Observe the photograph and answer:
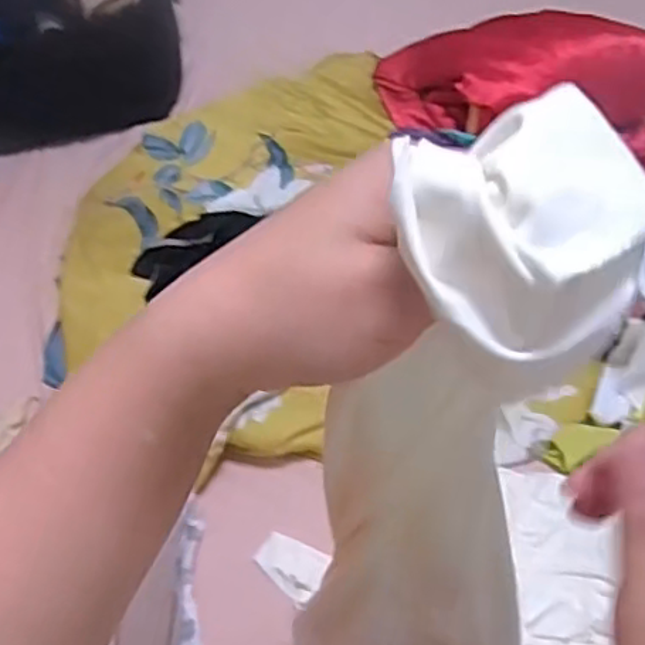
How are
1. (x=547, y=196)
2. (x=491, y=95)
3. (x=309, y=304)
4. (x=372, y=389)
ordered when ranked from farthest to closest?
(x=491, y=95) > (x=372, y=389) > (x=309, y=304) > (x=547, y=196)

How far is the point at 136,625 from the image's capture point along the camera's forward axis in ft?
2.585

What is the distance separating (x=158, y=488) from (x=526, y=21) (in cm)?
113.9

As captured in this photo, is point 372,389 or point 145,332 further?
point 372,389

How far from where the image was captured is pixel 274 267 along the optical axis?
244mm

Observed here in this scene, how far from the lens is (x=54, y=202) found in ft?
4.012

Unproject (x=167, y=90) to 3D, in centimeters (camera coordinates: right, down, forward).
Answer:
(-25.3, -37.6, 130.5)

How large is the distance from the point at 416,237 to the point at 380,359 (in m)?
0.050

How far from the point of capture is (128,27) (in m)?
1.187

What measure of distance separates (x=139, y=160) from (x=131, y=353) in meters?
0.978

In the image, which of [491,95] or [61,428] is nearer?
[61,428]

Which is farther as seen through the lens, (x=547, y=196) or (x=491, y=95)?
(x=491, y=95)

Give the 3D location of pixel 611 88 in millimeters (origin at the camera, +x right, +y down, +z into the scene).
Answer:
(417, -337, 1196)

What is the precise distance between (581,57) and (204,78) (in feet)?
2.047

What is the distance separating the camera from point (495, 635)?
680 mm

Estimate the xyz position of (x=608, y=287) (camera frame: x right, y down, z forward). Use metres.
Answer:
(0.074, -0.009, 0.212)

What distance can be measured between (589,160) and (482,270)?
0.039m

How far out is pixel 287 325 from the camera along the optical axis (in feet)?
0.794

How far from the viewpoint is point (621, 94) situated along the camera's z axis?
121.3 centimetres

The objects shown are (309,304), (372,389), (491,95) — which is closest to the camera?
(309,304)

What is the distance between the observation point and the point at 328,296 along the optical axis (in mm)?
239

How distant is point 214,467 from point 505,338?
817 mm

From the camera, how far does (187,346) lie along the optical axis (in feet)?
0.816
